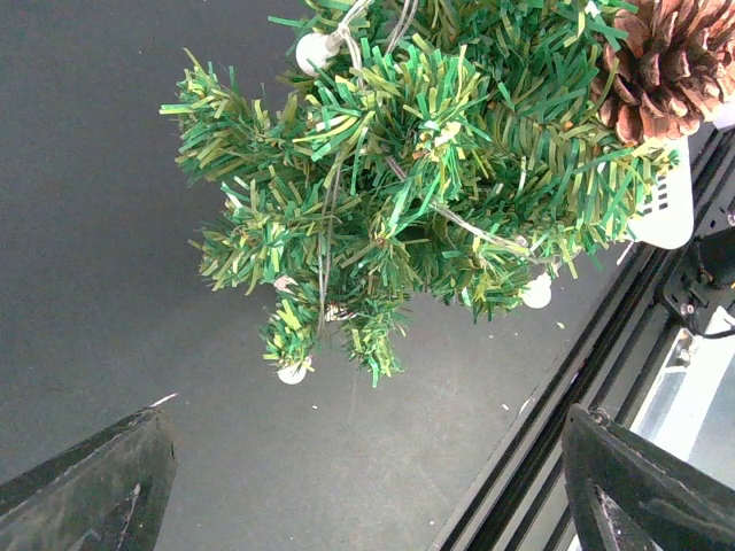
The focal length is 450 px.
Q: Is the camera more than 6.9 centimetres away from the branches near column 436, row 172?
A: yep
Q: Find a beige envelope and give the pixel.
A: no beige envelope visible
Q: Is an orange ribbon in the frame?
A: nope
